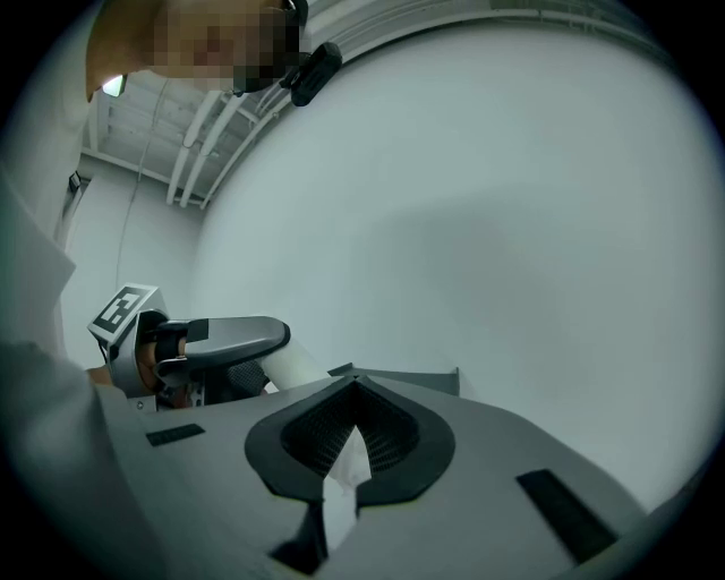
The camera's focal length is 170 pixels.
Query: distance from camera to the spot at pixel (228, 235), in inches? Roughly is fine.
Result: About 29 inches.
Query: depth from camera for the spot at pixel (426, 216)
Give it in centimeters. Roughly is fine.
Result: About 25 centimeters.
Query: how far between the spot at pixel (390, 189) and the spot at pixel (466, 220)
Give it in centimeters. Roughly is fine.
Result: About 15 centimeters.
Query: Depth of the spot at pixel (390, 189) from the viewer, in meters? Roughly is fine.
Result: About 0.29 meters.
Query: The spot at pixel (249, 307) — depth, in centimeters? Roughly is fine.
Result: About 48 centimeters.
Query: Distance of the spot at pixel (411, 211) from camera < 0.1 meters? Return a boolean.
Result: False
